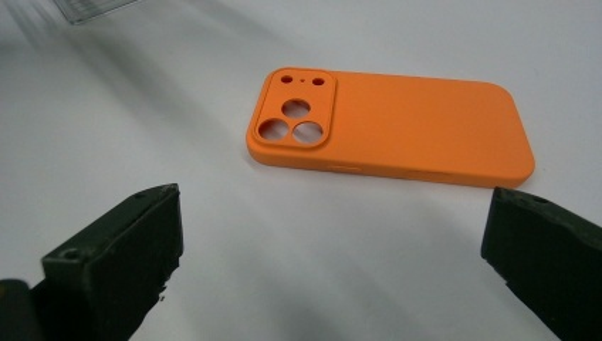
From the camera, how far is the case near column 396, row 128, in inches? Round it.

approx. 7 in

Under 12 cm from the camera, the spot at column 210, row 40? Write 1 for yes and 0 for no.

0

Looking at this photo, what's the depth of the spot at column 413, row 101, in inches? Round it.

approx. 7 in

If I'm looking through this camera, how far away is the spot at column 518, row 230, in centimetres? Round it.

approx. 7 cm

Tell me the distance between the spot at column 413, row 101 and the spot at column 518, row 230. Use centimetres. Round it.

approx. 13 cm

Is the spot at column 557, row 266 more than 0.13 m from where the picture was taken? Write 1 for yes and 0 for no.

0

